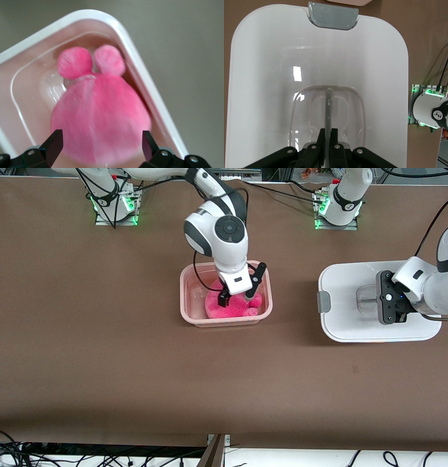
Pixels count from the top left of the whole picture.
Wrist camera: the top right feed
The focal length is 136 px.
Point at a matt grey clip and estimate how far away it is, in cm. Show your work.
Pixel: (333, 15)
Edge pixels: (309, 13), (356, 20)
Size in the image = √((356 − 309)² + (20 − 13)²) = 48 px
Real size ≈ 6.1 cm
Depth = focal length × real size ÷ size in the image = 136 × 6.1 ÷ 48 = 17.3 cm
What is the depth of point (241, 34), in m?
0.15
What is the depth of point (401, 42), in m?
0.19
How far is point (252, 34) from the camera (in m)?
0.16
